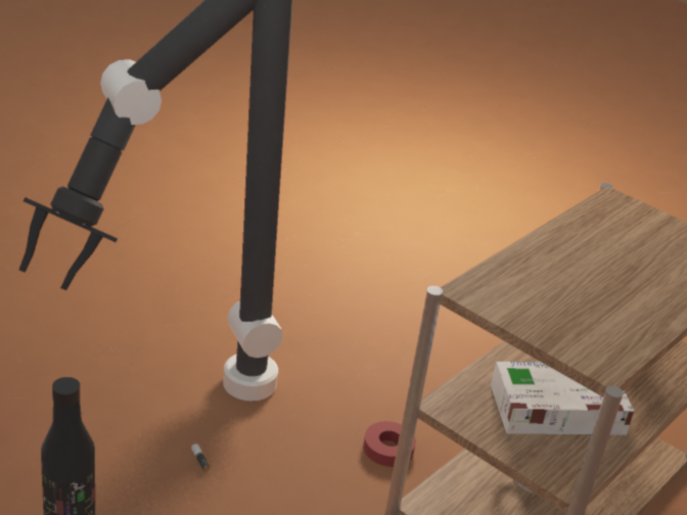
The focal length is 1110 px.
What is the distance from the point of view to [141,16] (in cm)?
274.8

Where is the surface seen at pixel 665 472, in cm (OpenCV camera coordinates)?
(44.7, 29.9, 153.1)

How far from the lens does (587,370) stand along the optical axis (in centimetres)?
114.6

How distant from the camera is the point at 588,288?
4.195 ft

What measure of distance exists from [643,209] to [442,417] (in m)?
0.40

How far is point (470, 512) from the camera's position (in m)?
1.43

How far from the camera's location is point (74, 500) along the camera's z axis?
4.177 feet

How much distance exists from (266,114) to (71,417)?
0.42m

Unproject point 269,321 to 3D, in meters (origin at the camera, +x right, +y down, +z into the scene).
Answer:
(-0.102, 0.088, 1.522)

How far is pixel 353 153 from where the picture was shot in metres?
2.26

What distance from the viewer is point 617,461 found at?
1286mm

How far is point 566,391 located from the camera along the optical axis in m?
1.32

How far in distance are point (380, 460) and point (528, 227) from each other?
29.22 inches

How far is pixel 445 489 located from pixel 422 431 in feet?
0.42

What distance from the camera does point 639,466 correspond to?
1.54 m

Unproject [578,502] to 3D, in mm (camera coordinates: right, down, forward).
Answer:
(254, 265, 1195)

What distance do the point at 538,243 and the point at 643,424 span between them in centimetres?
25.6

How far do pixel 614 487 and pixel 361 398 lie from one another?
0.38 m
